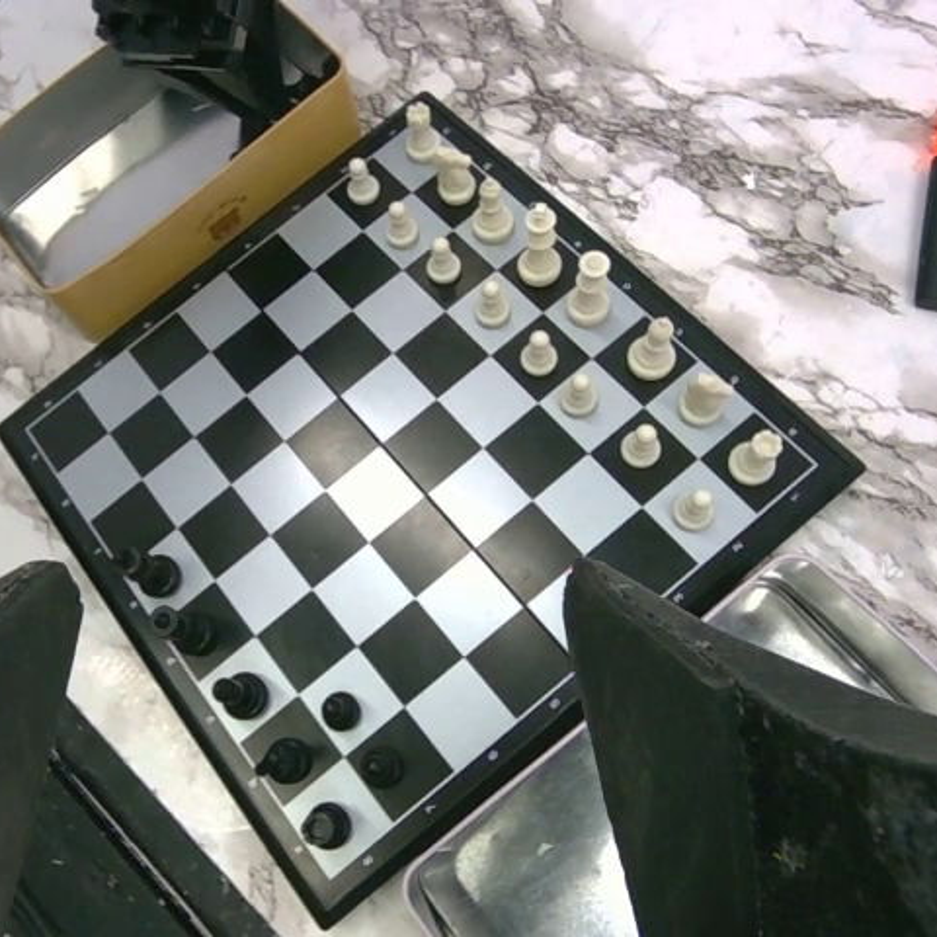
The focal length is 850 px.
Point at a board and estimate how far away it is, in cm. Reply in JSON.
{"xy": [303, 438], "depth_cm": 38.9}
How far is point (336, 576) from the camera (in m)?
0.365
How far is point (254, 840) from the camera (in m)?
0.353
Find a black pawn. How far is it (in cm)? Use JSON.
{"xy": [184, 629], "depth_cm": 35.7}
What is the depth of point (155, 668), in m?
0.369
